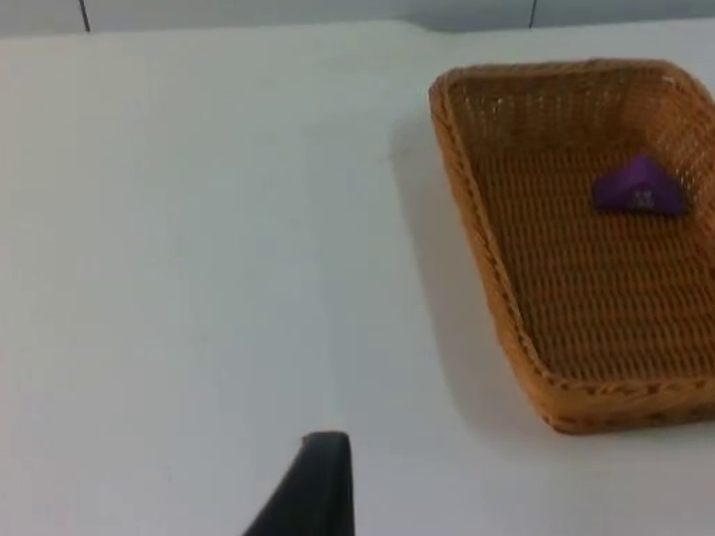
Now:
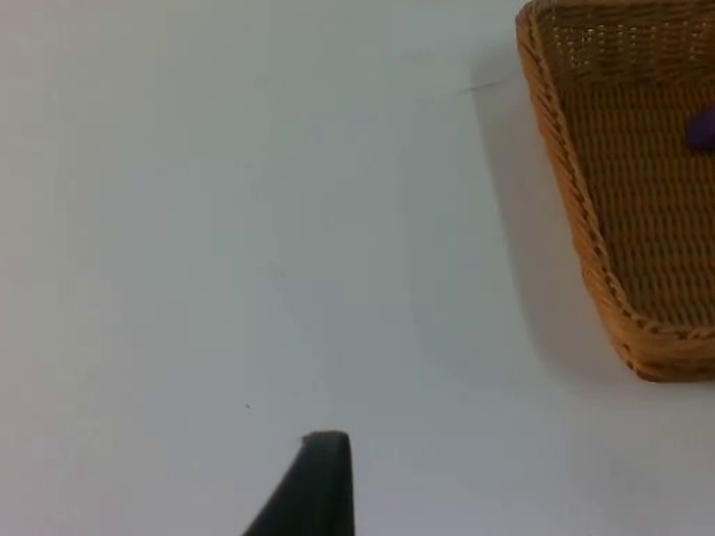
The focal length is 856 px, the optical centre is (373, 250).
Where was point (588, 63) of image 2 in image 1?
[499, 131]
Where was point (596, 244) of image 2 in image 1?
[509, 305]
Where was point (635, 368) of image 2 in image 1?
[551, 422]
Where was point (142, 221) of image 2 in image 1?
[62, 295]
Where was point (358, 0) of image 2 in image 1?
[280, 72]
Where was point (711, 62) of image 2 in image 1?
[614, 128]
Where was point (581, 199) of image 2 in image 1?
[494, 262]
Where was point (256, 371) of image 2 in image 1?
[179, 443]
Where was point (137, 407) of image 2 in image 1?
[56, 485]
